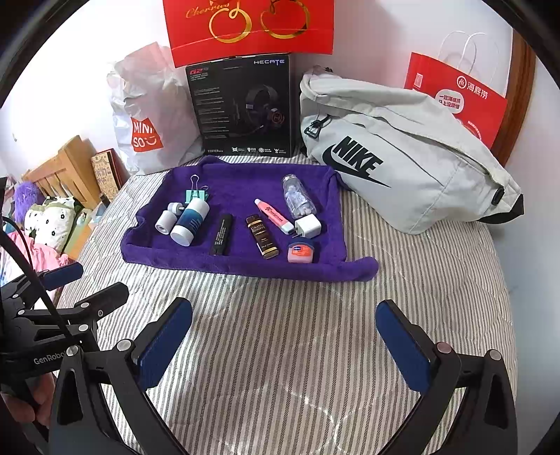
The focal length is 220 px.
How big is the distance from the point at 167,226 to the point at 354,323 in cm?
31.6

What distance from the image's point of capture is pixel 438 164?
219 millimetres

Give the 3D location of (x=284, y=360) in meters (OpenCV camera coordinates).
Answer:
(0.000, 0.140, 0.218)

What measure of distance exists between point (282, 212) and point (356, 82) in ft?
0.85

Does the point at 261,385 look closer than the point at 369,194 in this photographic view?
Yes

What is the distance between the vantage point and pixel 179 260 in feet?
0.89

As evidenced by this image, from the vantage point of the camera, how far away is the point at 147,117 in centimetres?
30.3

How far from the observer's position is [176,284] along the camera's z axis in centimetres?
27.9

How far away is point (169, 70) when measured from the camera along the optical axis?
302mm

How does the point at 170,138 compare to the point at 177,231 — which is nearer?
the point at 177,231

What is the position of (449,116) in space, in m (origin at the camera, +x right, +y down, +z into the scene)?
(0.234, -0.173, 0.202)

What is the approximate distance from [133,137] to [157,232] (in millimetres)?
243

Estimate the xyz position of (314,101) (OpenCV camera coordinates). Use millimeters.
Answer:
(52, -239, 321)

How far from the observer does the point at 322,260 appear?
284 mm

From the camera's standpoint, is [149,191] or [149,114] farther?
[149,191]

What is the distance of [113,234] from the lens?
0.34 m

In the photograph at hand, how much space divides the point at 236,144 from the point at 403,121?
1.134ft

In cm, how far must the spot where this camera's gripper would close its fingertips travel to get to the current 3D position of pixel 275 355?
13.7

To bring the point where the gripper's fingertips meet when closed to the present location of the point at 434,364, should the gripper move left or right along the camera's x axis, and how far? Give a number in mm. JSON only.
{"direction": "right", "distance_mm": 54}

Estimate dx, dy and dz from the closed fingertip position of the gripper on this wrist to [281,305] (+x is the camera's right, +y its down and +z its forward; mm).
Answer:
(-5, 48, 133)

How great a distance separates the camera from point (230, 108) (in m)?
0.37

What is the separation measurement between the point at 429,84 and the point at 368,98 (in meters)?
0.14

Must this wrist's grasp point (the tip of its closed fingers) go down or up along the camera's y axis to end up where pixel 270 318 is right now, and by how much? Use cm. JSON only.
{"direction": "down", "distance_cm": 6.3}

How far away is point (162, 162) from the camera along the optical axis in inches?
16.59

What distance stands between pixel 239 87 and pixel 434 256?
1.513 ft

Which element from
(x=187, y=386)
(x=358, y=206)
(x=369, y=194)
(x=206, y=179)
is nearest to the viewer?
(x=187, y=386)

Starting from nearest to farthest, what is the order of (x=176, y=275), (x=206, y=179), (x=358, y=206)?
(x=176, y=275)
(x=358, y=206)
(x=206, y=179)
